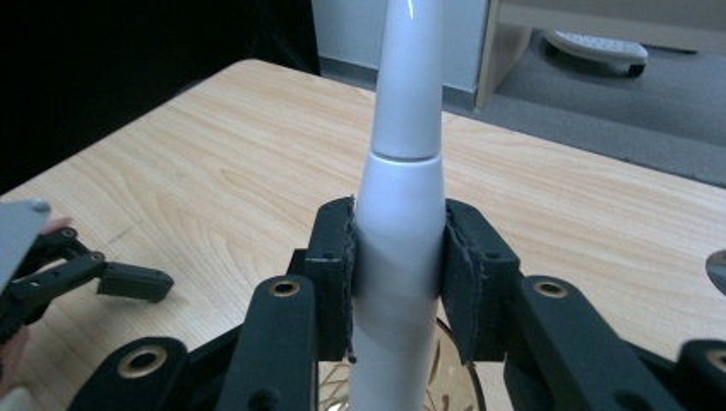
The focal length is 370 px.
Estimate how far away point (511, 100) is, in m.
1.409
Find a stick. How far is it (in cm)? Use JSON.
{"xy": [403, 172], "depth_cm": 7.8}
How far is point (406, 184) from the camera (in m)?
0.079
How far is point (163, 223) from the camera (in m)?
0.305
